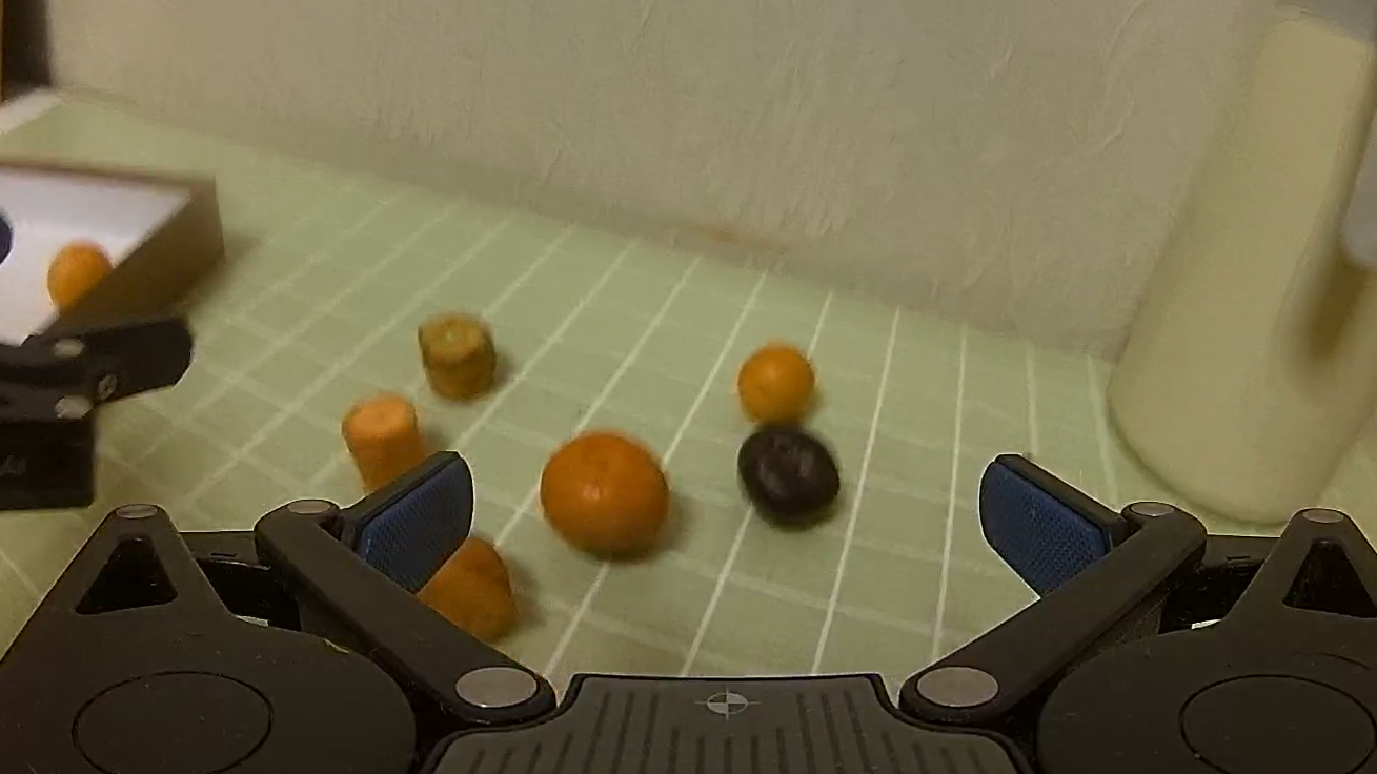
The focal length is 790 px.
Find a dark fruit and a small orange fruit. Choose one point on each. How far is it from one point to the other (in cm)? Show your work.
Dark fruit: at (789, 472), depth ≈ 27.9 cm
Small orange fruit: at (602, 482), depth ≈ 24.8 cm
Gap across the image ≈ 6.3 cm
Depth gap = 27.9 − 24.8 = 3.1 cm
Total distance = √(gap across the image² + depth gap²) = √(6.3² + 3.1²) = 7.0 cm
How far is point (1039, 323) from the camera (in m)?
0.445
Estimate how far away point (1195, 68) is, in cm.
35.9
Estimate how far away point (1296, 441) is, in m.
0.273
